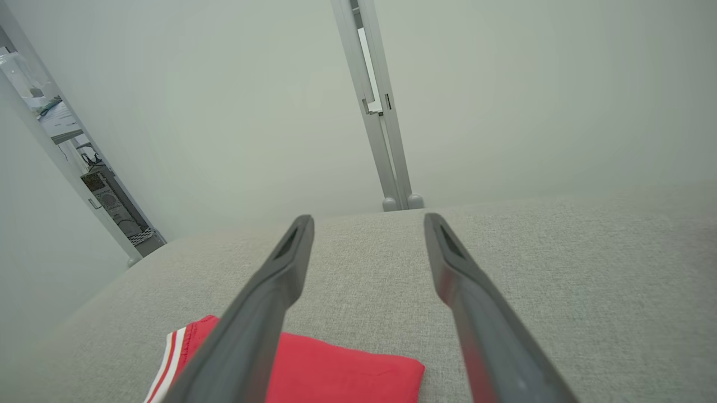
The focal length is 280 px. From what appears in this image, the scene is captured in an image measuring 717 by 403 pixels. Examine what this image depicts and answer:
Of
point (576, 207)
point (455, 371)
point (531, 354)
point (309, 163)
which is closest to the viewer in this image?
point (531, 354)

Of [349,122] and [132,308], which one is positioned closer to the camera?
[132,308]

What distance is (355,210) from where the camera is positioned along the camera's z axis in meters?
0.809

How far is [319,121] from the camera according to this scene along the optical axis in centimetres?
70.4

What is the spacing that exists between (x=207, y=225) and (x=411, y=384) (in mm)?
1024

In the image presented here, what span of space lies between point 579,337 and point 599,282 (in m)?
0.063

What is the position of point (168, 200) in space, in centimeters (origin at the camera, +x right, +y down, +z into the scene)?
(-69.7, 0.4, 101.0)

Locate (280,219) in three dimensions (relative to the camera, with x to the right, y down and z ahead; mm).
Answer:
(-253, 64, 905)

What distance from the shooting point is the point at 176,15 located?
0.663 metres

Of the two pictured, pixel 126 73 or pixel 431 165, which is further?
pixel 126 73

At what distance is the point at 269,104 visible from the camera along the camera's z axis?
2.353 feet

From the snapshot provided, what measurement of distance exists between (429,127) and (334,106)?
235 mm

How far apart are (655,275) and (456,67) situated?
0.479m

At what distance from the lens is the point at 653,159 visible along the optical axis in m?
0.540

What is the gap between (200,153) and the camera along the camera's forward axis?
861 millimetres

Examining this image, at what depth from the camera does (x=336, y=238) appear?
40.5cm

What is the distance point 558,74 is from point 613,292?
46.8 cm

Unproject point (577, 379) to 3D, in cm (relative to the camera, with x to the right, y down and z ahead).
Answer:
(14.6, 11.9, 17.6)

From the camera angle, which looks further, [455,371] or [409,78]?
[409,78]

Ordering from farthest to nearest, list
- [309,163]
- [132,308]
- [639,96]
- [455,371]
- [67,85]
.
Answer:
[67,85]
[309,163]
[639,96]
[132,308]
[455,371]

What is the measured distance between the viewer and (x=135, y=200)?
3.453ft

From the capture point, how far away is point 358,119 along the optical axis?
0.674 metres

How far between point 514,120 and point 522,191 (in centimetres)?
17.3
